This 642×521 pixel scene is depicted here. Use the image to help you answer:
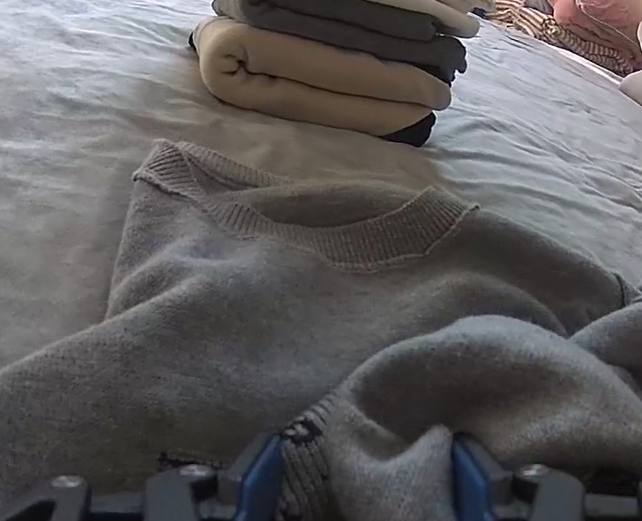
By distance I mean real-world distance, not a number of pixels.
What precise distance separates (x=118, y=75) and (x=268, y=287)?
25.4 cm

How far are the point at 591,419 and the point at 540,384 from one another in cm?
1.7

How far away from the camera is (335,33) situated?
0.41 metres

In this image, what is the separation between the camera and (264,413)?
17.3 cm

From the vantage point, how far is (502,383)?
0.15 metres

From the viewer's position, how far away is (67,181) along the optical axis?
26.8 cm

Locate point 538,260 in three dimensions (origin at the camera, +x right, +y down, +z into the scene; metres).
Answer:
(0.115, -0.001, 0.296)

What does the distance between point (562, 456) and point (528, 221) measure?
290 mm

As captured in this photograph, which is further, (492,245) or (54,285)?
(492,245)

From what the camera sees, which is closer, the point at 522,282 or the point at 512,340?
the point at 512,340

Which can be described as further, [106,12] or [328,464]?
[106,12]

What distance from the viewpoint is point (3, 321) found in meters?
0.19

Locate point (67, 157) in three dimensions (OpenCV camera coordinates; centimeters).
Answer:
(-13.4, -5.6, 28.6)

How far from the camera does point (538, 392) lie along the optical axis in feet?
0.48

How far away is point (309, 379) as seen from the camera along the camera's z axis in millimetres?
195

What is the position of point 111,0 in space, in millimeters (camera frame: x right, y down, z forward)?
(-239, -295, 587)

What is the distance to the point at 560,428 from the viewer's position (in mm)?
135

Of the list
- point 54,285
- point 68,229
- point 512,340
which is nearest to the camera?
point 512,340

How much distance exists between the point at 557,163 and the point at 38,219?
48.6 centimetres

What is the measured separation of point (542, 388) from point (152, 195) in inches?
6.94

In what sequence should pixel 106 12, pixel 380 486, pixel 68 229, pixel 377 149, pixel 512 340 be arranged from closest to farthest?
pixel 380 486 < pixel 512 340 < pixel 68 229 < pixel 377 149 < pixel 106 12

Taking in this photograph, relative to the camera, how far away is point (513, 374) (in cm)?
15.0

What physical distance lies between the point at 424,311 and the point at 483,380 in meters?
0.10
